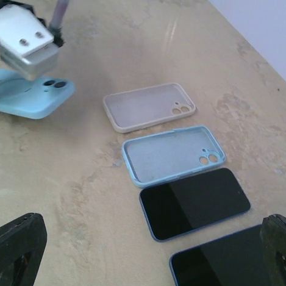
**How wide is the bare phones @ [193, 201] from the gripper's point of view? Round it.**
Roughly 7cm.

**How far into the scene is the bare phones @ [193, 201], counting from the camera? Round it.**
That's 32cm.

